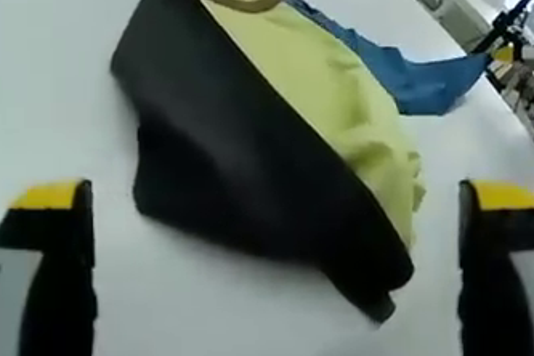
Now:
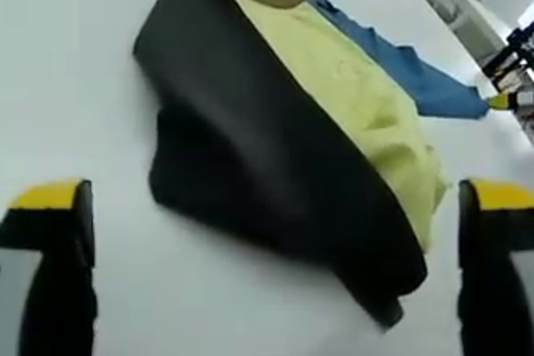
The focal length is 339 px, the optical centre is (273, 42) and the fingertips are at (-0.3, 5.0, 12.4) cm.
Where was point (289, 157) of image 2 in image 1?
[267, 163]
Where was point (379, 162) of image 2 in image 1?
[355, 162]
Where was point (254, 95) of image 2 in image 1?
[229, 104]
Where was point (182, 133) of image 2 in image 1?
[161, 146]
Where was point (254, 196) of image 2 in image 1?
[236, 204]
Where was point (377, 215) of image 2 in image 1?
[355, 213]
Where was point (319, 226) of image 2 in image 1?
[302, 229]
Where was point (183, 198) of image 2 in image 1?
[168, 208]
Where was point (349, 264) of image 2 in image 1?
[336, 264]
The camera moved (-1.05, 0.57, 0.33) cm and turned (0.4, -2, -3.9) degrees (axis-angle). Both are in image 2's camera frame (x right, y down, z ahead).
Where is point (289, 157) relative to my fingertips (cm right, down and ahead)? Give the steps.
Match in image 1: (267, 163)
Lens distortion: too large to triangulate
Depth ≈ 17.6 cm
Right of the camera ≈ 0.9 cm
Down from the camera ≈ 6.3 cm
From the fingertips = (right, down, depth) - fingertips = (0.9, 6.3, 17.6) - (-0.3, 5.0, 12.4) = (1.2, 1.3, 5.2) cm
If I closed now, would that point be between the fingertips? no
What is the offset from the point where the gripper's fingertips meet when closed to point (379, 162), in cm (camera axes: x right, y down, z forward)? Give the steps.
Match in image 1: (355, 162)
Lens distortion: too large to triangulate
Depth ≈ 18.3 cm
Right of the camera ≈ 6.2 cm
Down from the camera ≈ 7.1 cm
From the fingertips = (right, down, depth) - fingertips = (6.2, 7.1, 18.3) - (-0.3, 5.0, 12.4) = (6.5, 2.1, 5.9) cm
If I closed now, would that point be between the fingertips? no
